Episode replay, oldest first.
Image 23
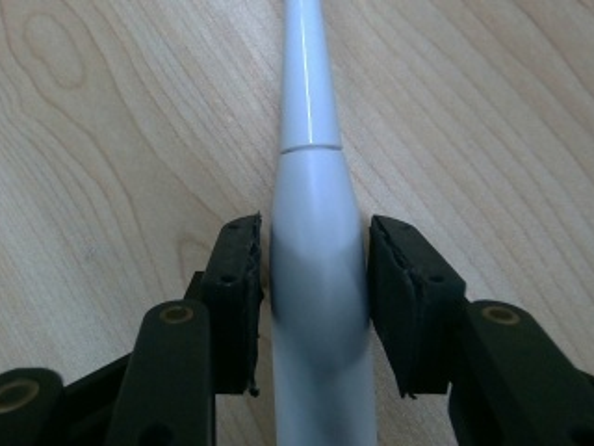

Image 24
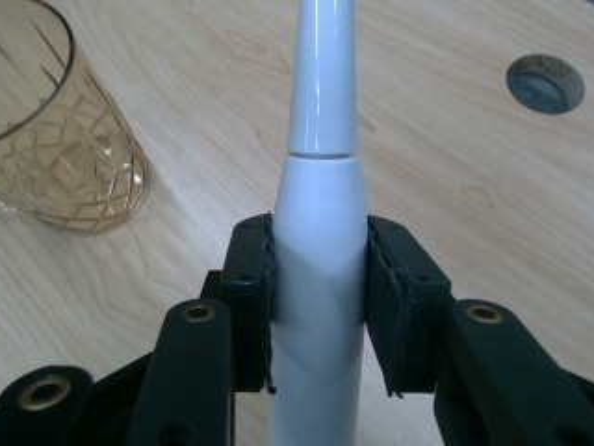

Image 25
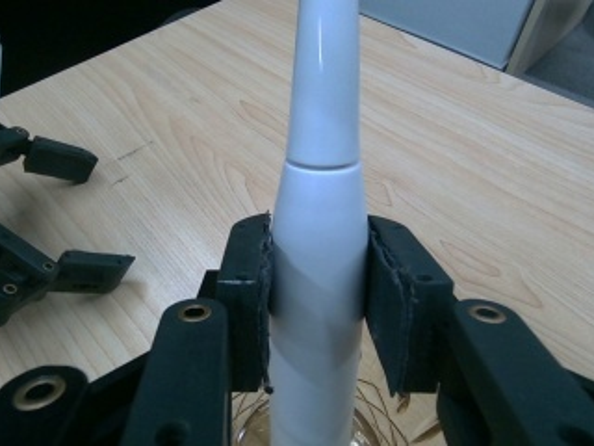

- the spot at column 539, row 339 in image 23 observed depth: 64 millimetres
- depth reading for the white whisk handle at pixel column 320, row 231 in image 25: 88 millimetres
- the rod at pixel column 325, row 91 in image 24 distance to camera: 84 millimetres
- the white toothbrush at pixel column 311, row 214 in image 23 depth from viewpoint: 87 millimetres
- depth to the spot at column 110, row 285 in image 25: 214 millimetres
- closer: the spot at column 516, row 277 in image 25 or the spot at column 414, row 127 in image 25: the spot at column 516, row 277 in image 25
